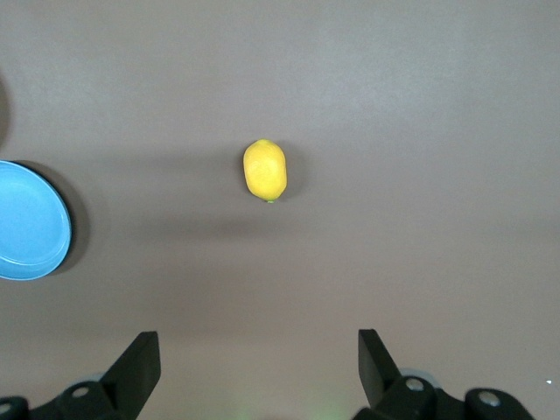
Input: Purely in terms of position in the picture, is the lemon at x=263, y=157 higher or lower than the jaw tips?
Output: higher
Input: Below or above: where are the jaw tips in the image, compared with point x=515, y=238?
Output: below
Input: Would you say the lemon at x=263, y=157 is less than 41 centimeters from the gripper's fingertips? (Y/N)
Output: Y
